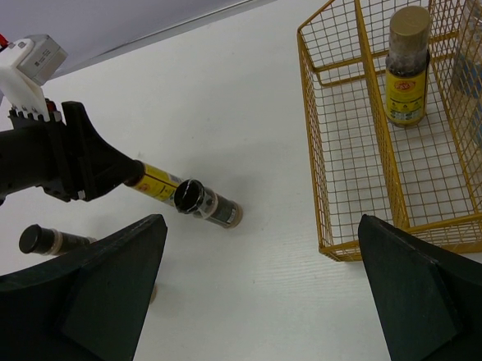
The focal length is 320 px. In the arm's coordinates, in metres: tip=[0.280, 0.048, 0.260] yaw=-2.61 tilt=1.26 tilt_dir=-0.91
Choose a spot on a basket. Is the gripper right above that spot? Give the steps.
Basket: pixel (328, 251)
Going straight down, the gripper lands at: (346, 270)
Gap right in the picture ~ 0.004 m
Gap up in the picture ~ 0.006 m
Picture right, in the arm's axes = (cos(yaw), sin(yaw)) = (cos(-2.61), sin(-2.61)) = (-0.862, -0.507)
Picture up, in the arm's axes = (-sin(yaw), cos(yaw)) = (0.507, -0.862)
Move = gap right * picture right + gap up * picture up = 0.004 * (-0.862, -0.507) + 0.006 * (0.507, -0.862) = (0.000, -0.007) m
New position = tip + move = (0.280, 0.048) + (0.000, -0.007) = (0.280, 0.041) m
Length of the move = sqrt(0.000**2 + (-0.007)**2) = 0.007 m
Lined up (within 0.02 m)? 0.007 < 0.02, so yes
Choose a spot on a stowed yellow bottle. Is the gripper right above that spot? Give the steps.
Stowed yellow bottle: pixel (407, 65)
Going straight down, the gripper lands at: (346, 270)
Gap right in the picture ~ 0.088 m
Gap up in the picture ~ 0.150 m
Picture right, in the arm's axes = (cos(yaw), sin(yaw)) = (cos(-2.61), sin(-2.61)) = (-0.862, -0.507)
Picture up, in the arm's axes = (-sin(yaw), cos(yaw)) = (0.507, -0.862)
Move = gap right * picture right + gap up * picture up = 0.088 * (-0.862, -0.507) + 0.150 * (0.507, -0.862) = (0.000, -0.174) m
New position = tip + move = (0.280, 0.048) + (0.000, -0.174) = (0.280, -0.126) m
Length of the move = sqrt(0.000**2 + (-0.174)**2) = 0.174 m
Lined up (within 0.02 m)? 0.174 >= 0.02, so no
